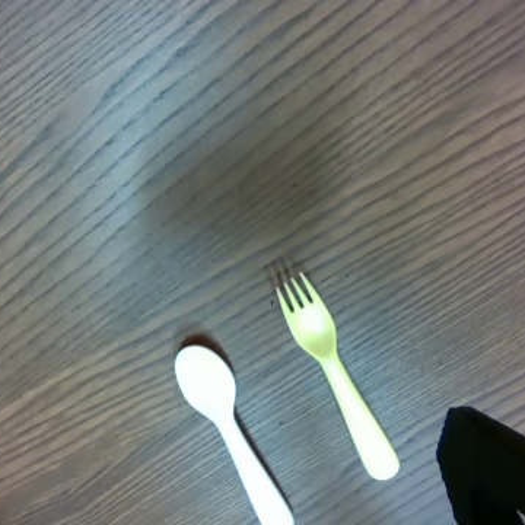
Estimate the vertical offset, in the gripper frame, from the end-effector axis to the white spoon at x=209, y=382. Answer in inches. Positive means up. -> -4.7
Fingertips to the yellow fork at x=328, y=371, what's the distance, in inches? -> 8.4
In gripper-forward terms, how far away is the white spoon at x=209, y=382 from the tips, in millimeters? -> 163
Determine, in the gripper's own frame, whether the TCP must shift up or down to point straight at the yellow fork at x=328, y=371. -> down
